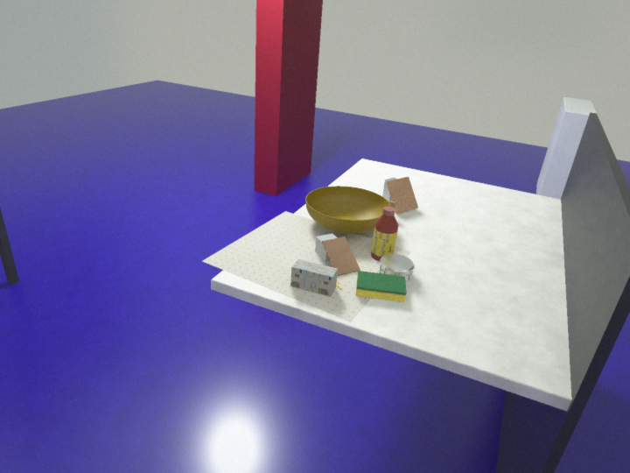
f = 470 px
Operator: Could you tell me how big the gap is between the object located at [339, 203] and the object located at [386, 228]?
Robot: 2 in.
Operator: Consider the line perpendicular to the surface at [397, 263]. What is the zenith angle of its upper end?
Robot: 0°.
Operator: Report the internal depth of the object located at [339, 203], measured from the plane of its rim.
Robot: 3 in.
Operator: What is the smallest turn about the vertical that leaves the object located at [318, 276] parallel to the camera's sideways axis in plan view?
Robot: 19°.
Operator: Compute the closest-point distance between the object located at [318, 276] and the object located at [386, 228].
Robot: 7 in.
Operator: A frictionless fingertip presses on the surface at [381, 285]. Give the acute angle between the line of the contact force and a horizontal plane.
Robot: 90°.
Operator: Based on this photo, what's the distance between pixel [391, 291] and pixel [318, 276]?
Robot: 7 in.
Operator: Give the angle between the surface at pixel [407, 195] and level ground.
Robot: 55°.
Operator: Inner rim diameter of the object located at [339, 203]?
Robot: 10 in.
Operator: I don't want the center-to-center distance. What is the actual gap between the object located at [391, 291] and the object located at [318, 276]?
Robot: 2 in.
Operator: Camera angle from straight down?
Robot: 62°.
